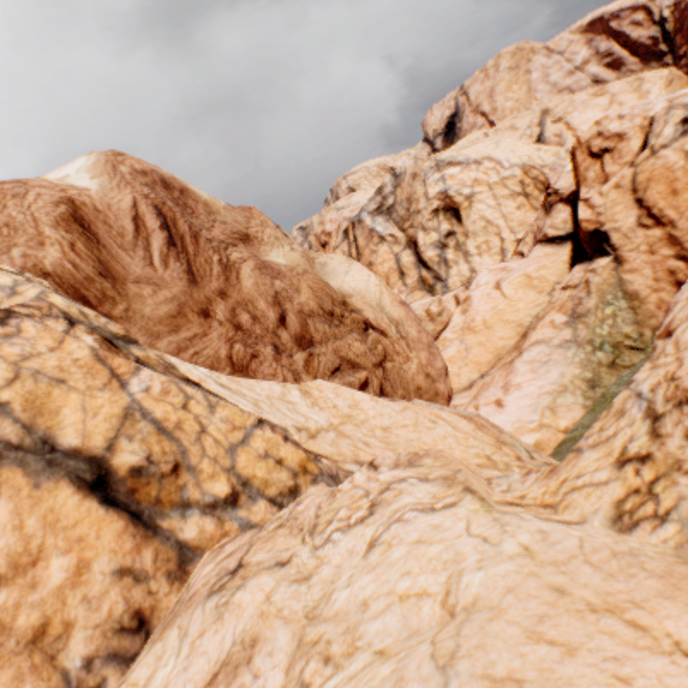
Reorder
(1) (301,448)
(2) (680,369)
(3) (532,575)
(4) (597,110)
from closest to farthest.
(3) (532,575) < (2) (680,369) < (1) (301,448) < (4) (597,110)

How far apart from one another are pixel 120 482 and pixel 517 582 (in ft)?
15.5

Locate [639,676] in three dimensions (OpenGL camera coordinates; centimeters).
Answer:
(131, -146, -271)

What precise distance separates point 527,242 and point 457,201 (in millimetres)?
9668

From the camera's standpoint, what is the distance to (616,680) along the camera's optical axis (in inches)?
107

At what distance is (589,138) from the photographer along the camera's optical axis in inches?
921

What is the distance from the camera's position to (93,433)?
671 centimetres

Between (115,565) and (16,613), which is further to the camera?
(115,565)

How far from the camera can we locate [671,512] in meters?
3.99

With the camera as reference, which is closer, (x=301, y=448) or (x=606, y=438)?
(x=606, y=438)

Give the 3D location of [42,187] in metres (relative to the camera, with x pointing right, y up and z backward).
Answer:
(-6.89, 3.59, -11.91)

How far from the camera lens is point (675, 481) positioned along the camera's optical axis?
13.5 ft

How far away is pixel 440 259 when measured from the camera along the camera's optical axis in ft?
122

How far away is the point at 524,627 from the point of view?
10.6 ft

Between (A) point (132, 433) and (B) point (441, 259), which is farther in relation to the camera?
(B) point (441, 259)

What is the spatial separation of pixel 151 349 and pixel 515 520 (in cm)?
946

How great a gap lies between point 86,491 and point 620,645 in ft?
17.6

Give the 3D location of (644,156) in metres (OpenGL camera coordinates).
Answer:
(11.02, 6.97, -19.98)

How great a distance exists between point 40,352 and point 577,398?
16746 millimetres

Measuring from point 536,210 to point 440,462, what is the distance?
34523 mm

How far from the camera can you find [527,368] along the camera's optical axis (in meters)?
20.6

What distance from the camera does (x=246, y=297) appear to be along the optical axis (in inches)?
555

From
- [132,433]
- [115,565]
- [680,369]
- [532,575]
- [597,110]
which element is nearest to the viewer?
[532,575]
